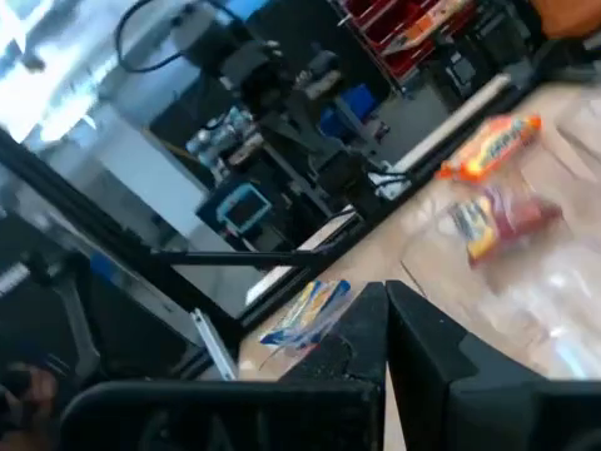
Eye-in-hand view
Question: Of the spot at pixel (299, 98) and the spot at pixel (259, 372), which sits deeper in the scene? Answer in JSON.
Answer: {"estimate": "spot at pixel (259, 372)"}

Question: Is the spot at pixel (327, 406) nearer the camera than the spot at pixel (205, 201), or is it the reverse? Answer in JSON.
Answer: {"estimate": "spot at pixel (327, 406)"}

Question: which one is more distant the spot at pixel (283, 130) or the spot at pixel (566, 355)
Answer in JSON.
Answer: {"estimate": "spot at pixel (283, 130)"}

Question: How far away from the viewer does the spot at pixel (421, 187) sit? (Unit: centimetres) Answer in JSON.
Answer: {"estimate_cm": 69.9}

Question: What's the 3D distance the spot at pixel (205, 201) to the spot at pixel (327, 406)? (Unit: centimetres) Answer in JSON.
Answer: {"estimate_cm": 287.5}

